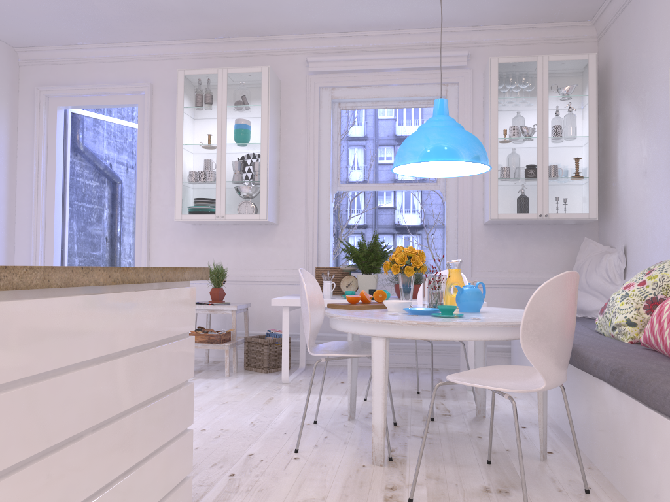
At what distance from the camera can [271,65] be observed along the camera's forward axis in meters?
5.29

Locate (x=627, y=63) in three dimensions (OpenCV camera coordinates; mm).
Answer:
(2128, -1366, 4227)

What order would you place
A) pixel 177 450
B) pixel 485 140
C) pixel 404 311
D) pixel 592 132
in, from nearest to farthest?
pixel 177 450 → pixel 404 311 → pixel 592 132 → pixel 485 140

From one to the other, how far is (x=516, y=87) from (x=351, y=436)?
10.2 ft

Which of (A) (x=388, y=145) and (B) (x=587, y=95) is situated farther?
(A) (x=388, y=145)

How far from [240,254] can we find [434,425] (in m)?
2.72

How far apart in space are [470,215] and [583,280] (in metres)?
1.05

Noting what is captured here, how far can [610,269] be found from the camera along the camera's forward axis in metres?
4.32

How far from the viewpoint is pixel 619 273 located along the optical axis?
4.26m

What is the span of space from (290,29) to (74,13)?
1.79 meters

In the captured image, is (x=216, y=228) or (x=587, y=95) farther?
(x=216, y=228)

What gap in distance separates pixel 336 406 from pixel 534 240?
242 centimetres

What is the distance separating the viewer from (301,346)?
15.9ft

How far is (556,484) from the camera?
7.49 ft

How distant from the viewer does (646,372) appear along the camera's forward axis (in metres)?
2.04

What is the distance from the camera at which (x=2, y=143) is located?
5410 mm

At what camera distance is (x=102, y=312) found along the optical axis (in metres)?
1.37

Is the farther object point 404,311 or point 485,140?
point 485,140

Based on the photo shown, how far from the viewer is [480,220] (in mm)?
4987

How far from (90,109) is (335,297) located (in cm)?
389

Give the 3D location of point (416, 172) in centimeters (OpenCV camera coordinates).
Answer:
(50, -48, 357)

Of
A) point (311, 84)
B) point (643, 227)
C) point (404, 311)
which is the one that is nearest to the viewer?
point (404, 311)

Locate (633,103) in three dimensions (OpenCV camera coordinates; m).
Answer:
(2.11, -1.04, 4.11)
